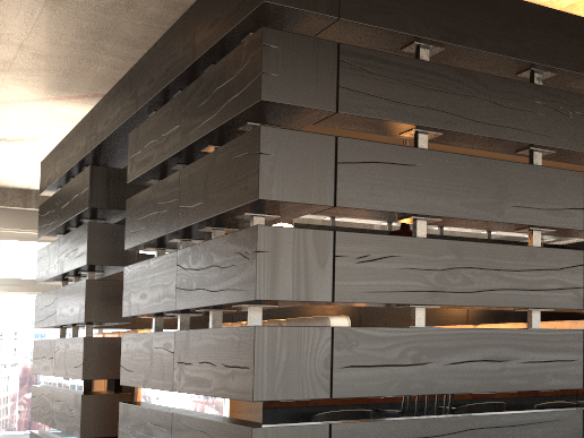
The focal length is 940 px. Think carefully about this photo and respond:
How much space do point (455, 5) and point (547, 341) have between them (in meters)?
1.57

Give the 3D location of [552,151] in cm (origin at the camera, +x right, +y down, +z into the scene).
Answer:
(117, -35, 454)

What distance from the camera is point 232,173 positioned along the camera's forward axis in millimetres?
4343

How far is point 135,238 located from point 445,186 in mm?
2292

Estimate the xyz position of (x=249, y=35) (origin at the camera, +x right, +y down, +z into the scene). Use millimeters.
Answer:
(-154, -780, 4536)

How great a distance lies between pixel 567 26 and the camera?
4.55 metres

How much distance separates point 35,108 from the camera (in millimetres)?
9368

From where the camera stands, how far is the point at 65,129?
10.2 metres

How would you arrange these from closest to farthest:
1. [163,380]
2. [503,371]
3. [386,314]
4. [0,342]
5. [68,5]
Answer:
1. [503,371]
2. [163,380]
3. [68,5]
4. [386,314]
5. [0,342]

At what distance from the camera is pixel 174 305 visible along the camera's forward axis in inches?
201

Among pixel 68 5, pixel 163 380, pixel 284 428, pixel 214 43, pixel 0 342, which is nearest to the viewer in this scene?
pixel 284 428

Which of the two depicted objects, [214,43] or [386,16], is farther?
[214,43]

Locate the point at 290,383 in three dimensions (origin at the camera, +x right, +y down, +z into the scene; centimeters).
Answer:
(-1, 63, 395)

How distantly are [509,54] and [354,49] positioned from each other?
74 cm

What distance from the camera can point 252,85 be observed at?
13.6ft

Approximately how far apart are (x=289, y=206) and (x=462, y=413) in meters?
1.14

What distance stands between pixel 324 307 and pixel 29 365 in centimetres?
546

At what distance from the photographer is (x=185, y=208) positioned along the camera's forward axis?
16.5 feet

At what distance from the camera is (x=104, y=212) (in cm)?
769

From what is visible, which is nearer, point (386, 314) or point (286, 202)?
point (286, 202)

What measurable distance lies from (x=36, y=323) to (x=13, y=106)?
1798 mm

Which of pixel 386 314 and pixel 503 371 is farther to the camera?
pixel 386 314

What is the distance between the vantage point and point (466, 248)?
13.9 ft
